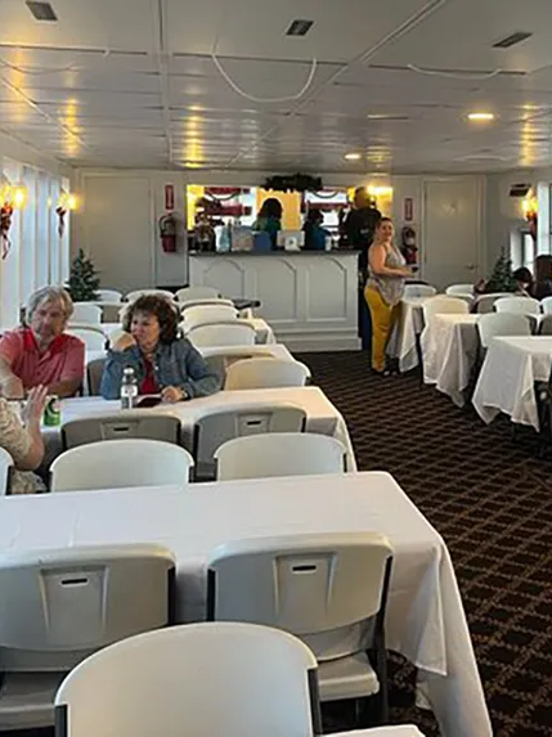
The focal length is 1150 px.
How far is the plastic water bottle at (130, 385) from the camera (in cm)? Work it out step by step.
Opposite edges: (128, 367), (128, 409)
Real size ≈ 17.8 cm
Apparent size = 409 - 367 = 42 px
Distance = focal length * real size / apparent size = 1150 * 17.8 / 42 = 487.4 cm
